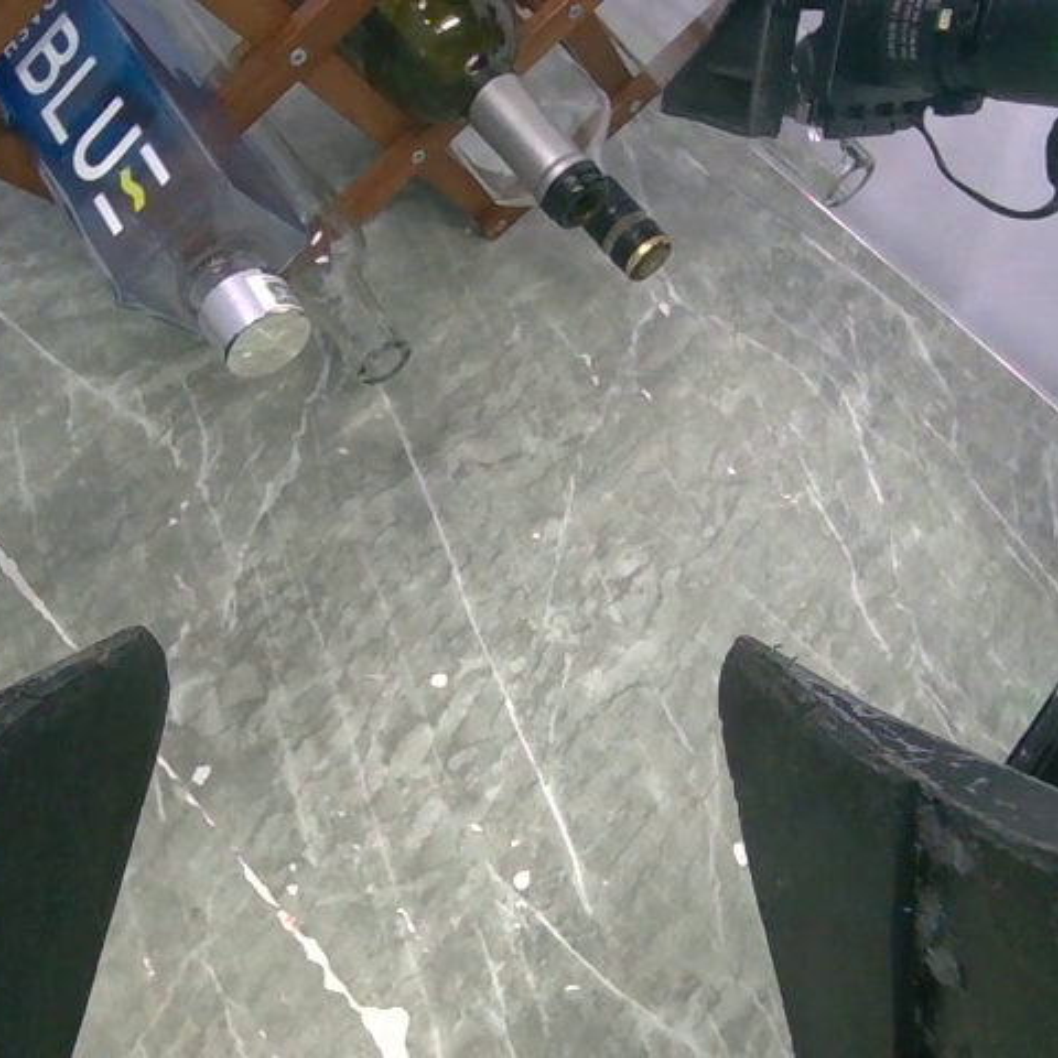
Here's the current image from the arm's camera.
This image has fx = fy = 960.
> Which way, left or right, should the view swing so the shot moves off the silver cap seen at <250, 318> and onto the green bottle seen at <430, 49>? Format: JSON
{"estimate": "right"}
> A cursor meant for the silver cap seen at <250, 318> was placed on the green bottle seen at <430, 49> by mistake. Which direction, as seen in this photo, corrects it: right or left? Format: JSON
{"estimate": "left"}
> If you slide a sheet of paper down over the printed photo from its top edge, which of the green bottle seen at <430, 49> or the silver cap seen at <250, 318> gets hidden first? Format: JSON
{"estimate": "the green bottle"}
